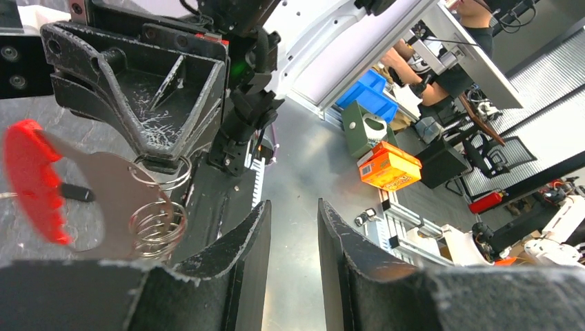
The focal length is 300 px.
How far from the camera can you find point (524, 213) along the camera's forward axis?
80.2cm

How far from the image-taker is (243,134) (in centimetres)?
57.1

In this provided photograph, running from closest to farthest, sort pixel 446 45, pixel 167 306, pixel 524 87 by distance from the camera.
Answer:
pixel 167 306 → pixel 446 45 → pixel 524 87

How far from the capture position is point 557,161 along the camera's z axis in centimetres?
334.4

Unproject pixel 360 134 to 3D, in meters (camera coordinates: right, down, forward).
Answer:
(0.181, -0.092, 0.853)

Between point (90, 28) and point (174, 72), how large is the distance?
61 millimetres

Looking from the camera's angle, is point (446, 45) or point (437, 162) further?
point (437, 162)

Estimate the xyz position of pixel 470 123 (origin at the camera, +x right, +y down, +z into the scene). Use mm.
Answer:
(2116, -520, 3621)

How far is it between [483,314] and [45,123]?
1.715 feet

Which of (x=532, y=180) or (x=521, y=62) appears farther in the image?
(x=521, y=62)

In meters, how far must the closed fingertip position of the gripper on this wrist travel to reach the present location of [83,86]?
0.14

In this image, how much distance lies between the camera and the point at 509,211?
3.86 metres

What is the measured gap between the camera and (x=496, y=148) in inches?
147.25

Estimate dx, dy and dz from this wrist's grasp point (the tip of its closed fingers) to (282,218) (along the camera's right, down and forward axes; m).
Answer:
(-0.027, 0.083, 0.424)

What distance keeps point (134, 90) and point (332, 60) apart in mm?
725

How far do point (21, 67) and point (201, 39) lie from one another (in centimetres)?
11.9

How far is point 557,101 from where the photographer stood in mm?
3649

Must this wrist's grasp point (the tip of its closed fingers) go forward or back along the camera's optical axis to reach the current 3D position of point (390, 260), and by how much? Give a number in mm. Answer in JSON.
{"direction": "back", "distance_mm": 76}

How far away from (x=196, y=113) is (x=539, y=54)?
17.572 feet

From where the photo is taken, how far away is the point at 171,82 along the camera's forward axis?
0.16 m

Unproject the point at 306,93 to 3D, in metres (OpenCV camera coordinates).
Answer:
(0.028, -0.217, 0.888)

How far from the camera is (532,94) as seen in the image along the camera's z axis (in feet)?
12.90

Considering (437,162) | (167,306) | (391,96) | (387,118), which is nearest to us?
(167,306)

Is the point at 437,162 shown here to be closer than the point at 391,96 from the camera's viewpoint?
No

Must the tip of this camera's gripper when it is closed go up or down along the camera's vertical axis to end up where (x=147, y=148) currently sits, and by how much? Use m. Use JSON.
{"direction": "up", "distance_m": 0.026}

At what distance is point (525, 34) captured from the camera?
13.601ft

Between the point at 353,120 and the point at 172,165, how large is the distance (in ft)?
2.69
